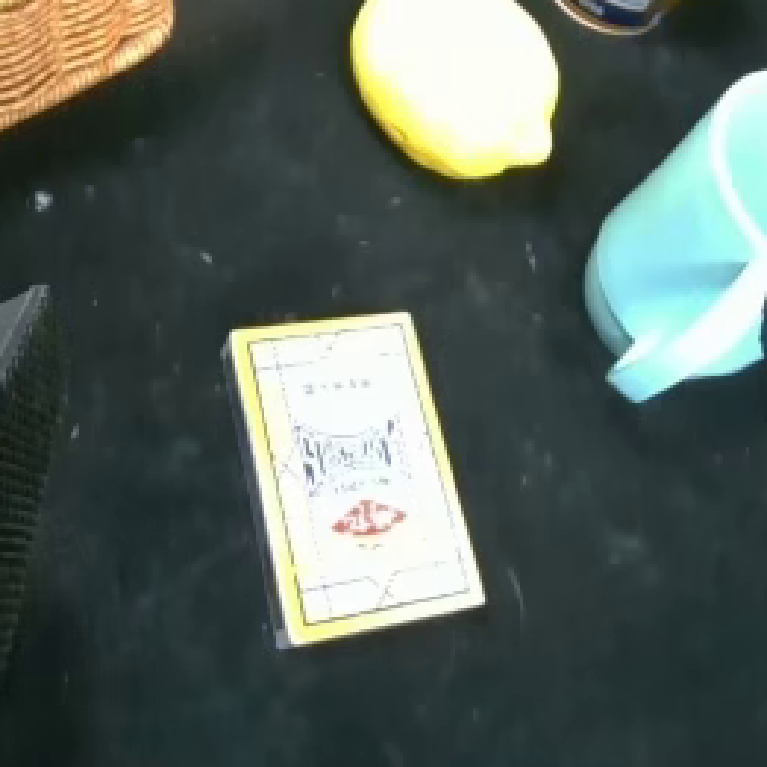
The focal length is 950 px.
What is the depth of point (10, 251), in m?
0.31
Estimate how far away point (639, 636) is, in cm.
30.9
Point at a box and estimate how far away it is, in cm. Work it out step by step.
Pixel: (357, 474)
Edges: (331, 322), (382, 627)
Size in pixels = sqrt((382 - 331)^2 + (627 - 322)^2) = 309 px
Actual size: about 9.6 cm
Distance from the camera = focal length * actual size / size in pixels = 950 * 9.6 / 309 = 29.5 cm
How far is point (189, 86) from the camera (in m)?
0.35
